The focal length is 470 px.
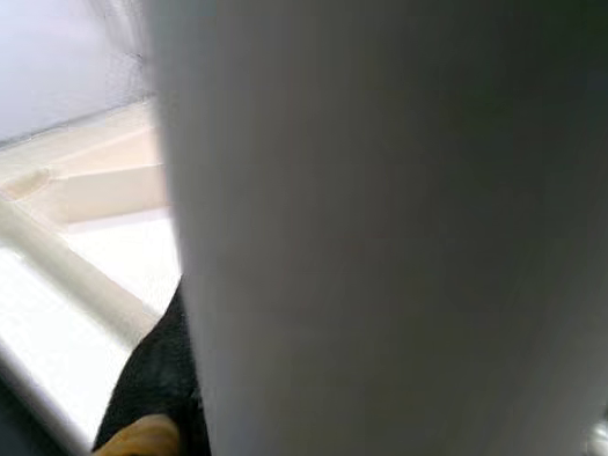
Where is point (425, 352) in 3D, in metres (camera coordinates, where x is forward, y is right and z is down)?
(0.055, 0.014, 0.014)

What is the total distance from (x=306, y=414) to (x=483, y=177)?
0.038 meters

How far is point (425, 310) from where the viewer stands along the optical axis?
52 millimetres

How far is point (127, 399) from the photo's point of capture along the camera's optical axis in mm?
64

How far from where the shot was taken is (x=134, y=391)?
6.4cm

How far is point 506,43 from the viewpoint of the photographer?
0.131 ft

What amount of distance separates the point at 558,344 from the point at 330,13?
0.147 ft

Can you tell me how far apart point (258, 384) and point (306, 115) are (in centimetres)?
3.6

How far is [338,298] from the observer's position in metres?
0.053

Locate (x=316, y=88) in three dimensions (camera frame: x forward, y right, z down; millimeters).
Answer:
(44, 1, -13)

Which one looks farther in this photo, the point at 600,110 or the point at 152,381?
the point at 152,381

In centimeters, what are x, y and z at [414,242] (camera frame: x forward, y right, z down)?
(4.8, 1.1, 0.1)

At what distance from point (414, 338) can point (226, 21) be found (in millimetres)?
39

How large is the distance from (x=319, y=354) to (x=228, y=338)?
0.013 m

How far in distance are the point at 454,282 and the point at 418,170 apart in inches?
0.52

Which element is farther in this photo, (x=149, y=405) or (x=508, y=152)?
(x=149, y=405)

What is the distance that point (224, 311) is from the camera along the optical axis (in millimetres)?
61

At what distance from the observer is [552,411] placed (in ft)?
0.203

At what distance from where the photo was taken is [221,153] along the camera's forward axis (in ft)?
0.166

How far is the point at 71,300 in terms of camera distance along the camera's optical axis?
0.219 meters
